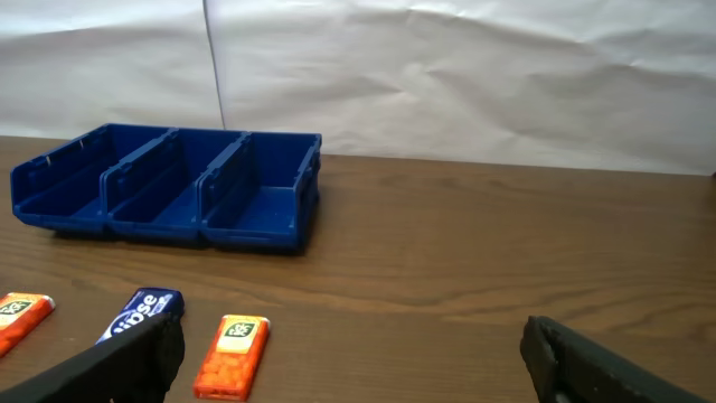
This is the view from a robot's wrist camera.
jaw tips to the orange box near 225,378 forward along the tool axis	3.5 in.
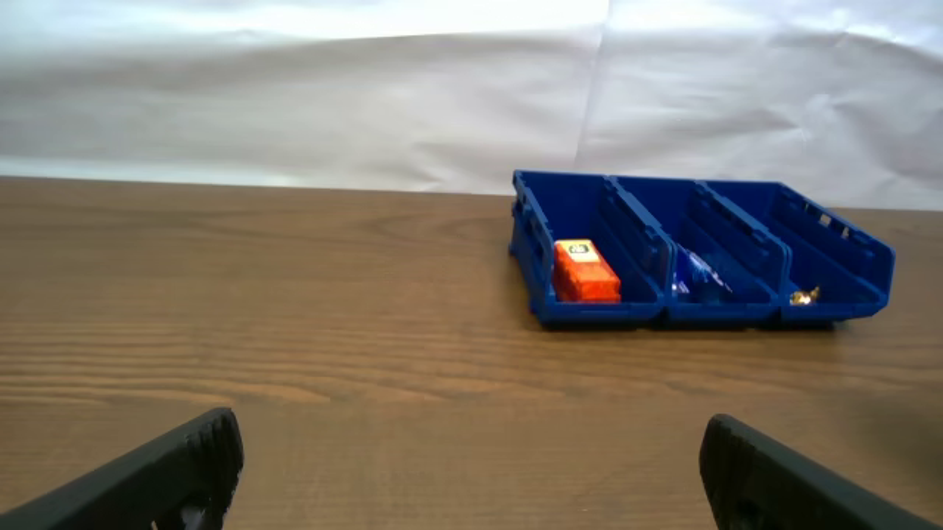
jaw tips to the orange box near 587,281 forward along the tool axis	10.8 in.
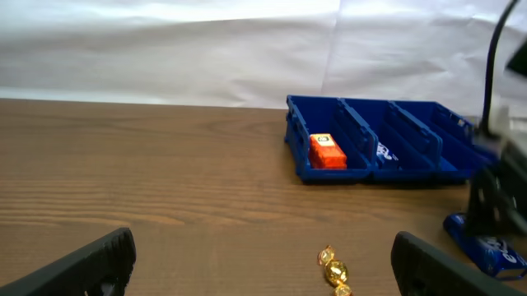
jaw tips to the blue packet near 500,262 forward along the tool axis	5.4 in.
